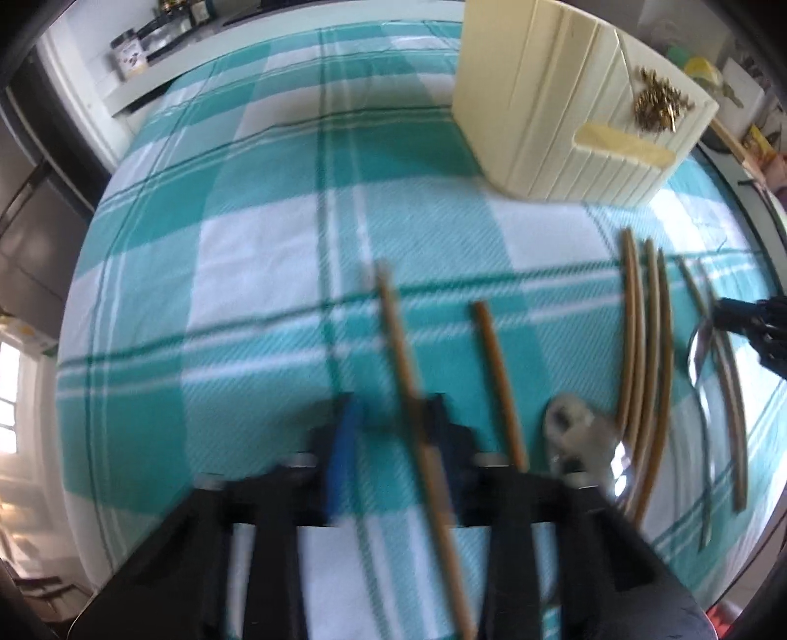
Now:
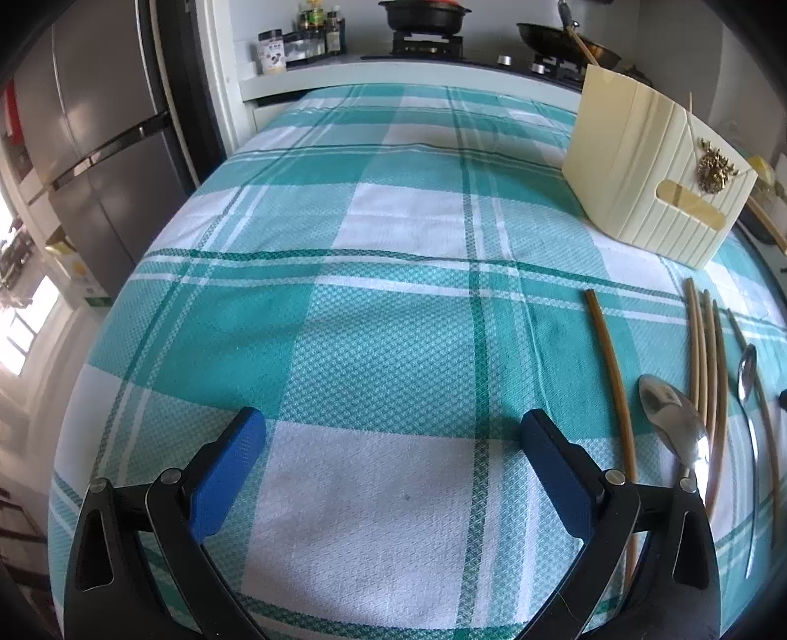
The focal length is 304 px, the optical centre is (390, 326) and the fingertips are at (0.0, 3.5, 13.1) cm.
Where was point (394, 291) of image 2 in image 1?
[249, 373]
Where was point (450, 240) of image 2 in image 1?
[301, 274]
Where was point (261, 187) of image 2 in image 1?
[120, 255]
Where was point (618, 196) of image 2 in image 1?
[520, 149]
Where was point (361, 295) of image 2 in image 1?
[221, 386]
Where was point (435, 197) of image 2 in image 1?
[284, 211]
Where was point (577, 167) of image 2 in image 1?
[466, 111]
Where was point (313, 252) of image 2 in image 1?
[173, 339]
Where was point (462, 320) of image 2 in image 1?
[320, 393]
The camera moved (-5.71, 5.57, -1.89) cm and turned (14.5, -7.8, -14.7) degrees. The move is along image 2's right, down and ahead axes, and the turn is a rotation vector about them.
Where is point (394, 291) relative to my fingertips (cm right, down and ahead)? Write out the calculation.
In image 1: (249, 373)
Lens distortion: small
Without the rotation = (249, 373) rotated by (-14.5, 7.8, 14.7) degrees = (273, 417)
Disparity in y = 417 − 291 = 126 px
Pixels from centre = 417 − 326 = 91 px
Depth = (focal length × move down − pixels from centre × move ahead) / disparity = (304 × 5.57 − 91 × (-1.89)) / 126 = (1693.28 − (-171.99)) / 126 = 1865.27 / 126 = 14.8 cm
Right of the camera = (x − centre x) × depth / focal length = (394 − 390) × 14.8 / 304 = 0.2 cm
Down from the camera = (y − centre y) × depth / focal length = (291 − 326) × 14.8 / 304 = -1.7 cm
From the fingertips = (right, down, depth) − fingertips = (0.2, -1.7, 14.8) − (0.0, 3.5, 13.1) = (0.2, -5.2, 1.7) cm
Between the fingers? no
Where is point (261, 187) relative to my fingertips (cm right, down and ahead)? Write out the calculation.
In image 1: (120, 255)
Lens distortion: too large to triangulate
Depth ≈ 21.5 cm
Right of the camera ≈ -10.6 cm
Down from the camera ≈ -11.4 cm
From the fingertips = (right, down, depth) − fingertips = (-10.6, -11.4, 21.5) − (0.0, 3.5, 13.1) = (-10.6, -14.9, 8.4) cm
Between the fingers? no
